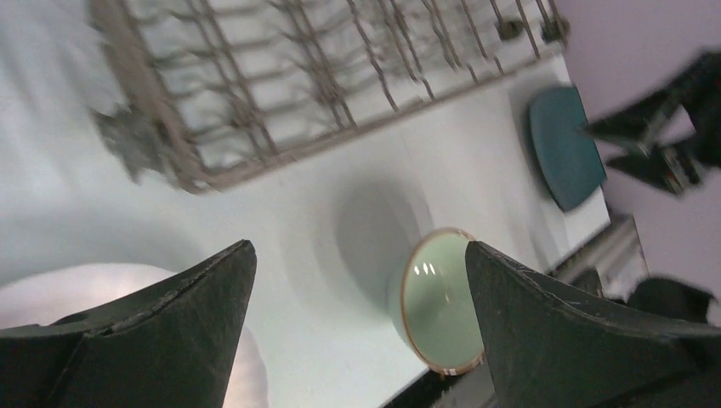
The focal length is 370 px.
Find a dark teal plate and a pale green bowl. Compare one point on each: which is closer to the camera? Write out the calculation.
Dark teal plate: pixel (566, 152), depth ≈ 55.6 cm
Pale green bowl: pixel (428, 291), depth ≈ 35.6 cm
Depths: 35.6 < 55.6
Answer: pale green bowl
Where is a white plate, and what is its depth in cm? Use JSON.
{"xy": [56, 293], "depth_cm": 18.9}
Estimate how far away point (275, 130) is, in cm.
30.8
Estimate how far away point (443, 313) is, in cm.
35.6
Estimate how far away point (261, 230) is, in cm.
29.1
